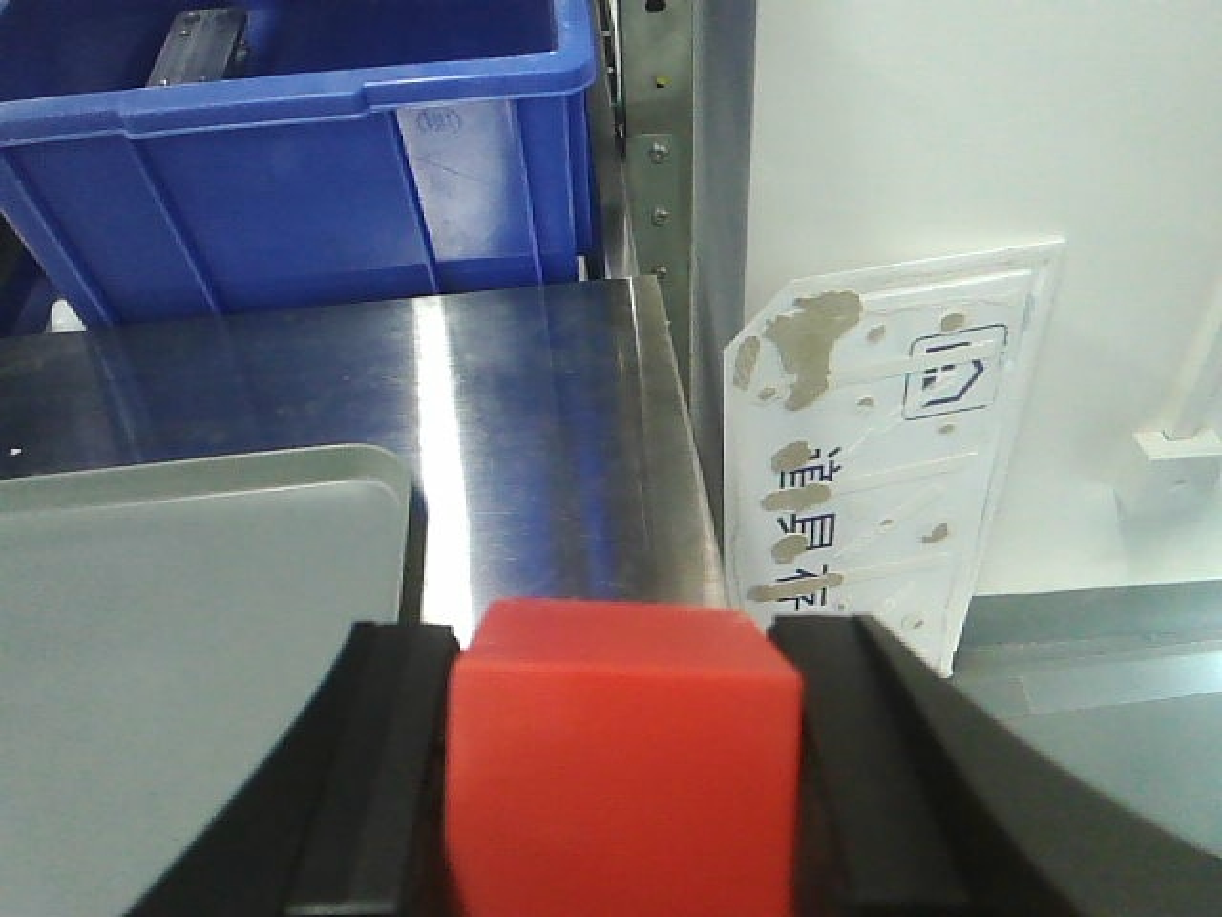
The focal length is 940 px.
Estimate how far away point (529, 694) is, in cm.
8.2
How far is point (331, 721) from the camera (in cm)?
8.9
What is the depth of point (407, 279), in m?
0.572
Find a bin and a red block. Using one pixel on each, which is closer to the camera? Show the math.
Bin: at (396, 151), depth ≈ 50.4 cm
Red block: at (621, 768), depth ≈ 8.3 cm
Depths: 8.3 < 50.4
Answer: red block
